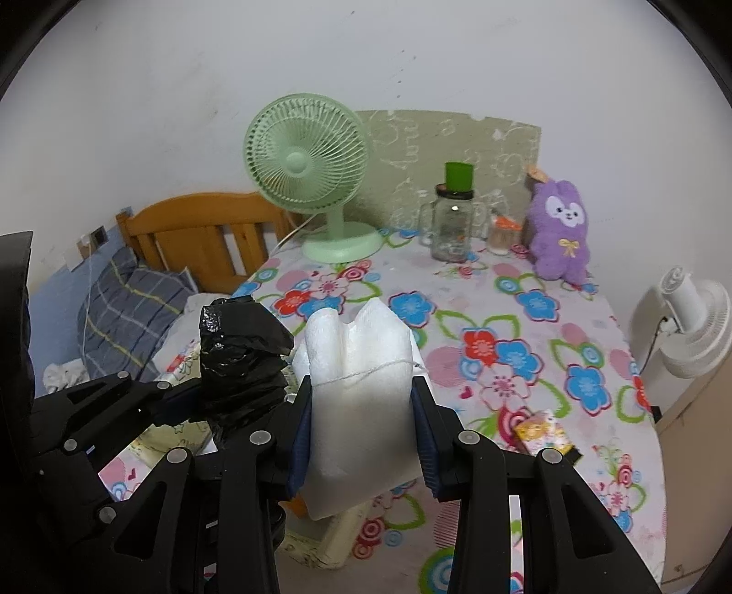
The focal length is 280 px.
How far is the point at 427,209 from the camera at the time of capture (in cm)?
61.3

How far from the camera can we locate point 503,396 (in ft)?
0.958

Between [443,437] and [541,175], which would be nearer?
[443,437]

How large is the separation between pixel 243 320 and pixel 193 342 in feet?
1.124

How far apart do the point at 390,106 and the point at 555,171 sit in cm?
38.6

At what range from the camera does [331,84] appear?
1.535ft

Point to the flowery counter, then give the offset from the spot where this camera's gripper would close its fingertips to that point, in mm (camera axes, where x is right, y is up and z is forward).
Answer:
(540, 329), offset (267, 12, 239)

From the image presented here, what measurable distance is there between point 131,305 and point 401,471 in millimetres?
1061

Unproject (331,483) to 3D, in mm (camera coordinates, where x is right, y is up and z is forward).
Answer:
(-12, -64, 92)

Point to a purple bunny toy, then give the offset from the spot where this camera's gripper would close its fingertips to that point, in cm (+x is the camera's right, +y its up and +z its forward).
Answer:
(560, 228), offset (37.6, 19.9, 29.7)

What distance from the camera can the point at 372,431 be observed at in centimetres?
9.8

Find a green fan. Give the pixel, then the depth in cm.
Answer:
(310, 182), 41.2 cm

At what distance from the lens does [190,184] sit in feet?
2.371

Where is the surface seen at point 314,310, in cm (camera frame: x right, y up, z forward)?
(-7.7, 0.4, 44.0)

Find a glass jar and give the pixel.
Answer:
[454, 224]

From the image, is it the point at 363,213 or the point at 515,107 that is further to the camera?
the point at 363,213

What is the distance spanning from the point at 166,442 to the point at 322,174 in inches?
16.43

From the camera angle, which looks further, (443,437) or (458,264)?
(458,264)

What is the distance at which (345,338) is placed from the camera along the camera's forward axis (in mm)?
121

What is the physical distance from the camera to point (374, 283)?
0.485 meters

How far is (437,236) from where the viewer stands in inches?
19.79
